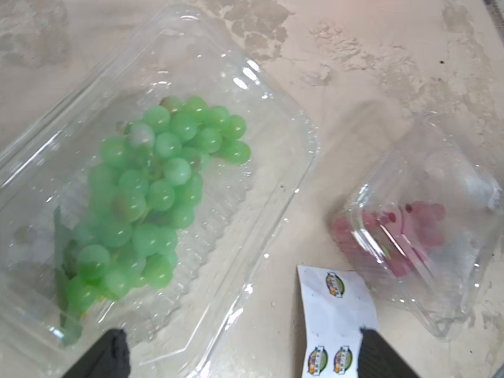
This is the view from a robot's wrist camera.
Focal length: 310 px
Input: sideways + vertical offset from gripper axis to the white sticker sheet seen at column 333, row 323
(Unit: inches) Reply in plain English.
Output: The in-plane displacement from the gripper axis to the white sticker sheet seen at column 333, row 323 amounts to 3.1in to the right and 6.0in down.
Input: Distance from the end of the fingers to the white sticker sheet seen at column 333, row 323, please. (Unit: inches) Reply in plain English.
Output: From the end effector fingertips to the white sticker sheet seen at column 333, row 323 it is 8.4in.
